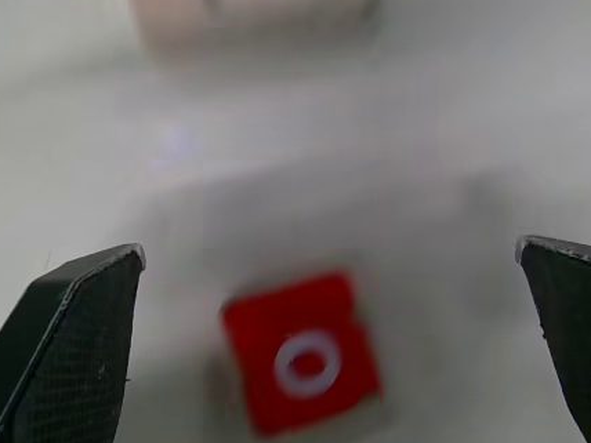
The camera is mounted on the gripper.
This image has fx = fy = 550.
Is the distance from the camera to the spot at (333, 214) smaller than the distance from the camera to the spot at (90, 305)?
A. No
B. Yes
A
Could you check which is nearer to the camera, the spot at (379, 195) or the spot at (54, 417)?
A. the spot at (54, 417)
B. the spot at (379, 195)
A
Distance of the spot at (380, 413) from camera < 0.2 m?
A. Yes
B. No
A
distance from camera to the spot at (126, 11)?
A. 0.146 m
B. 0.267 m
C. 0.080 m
A
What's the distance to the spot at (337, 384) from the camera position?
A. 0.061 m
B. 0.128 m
B
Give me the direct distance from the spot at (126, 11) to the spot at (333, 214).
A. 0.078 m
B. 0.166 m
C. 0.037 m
A
